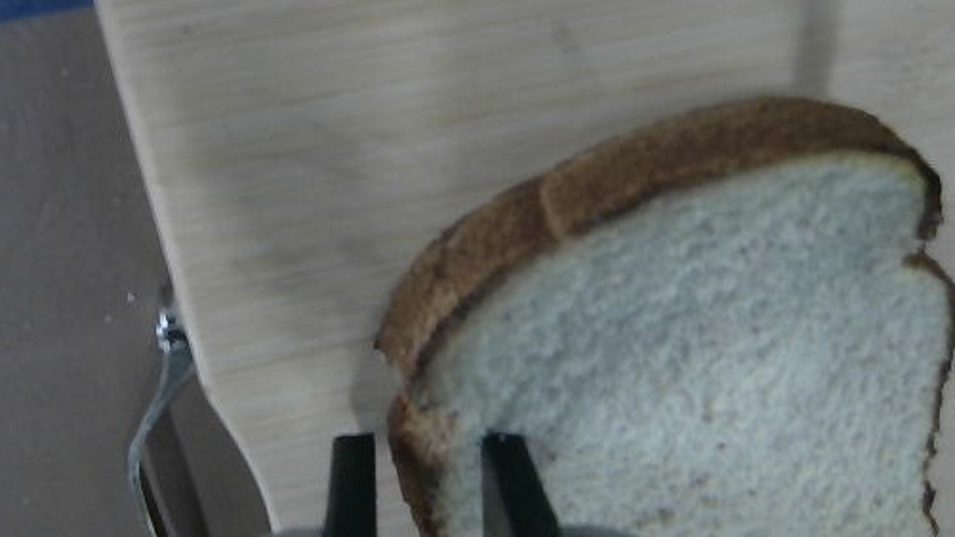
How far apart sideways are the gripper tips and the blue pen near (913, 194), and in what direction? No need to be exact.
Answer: Not in frame
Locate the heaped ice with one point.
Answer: Not found
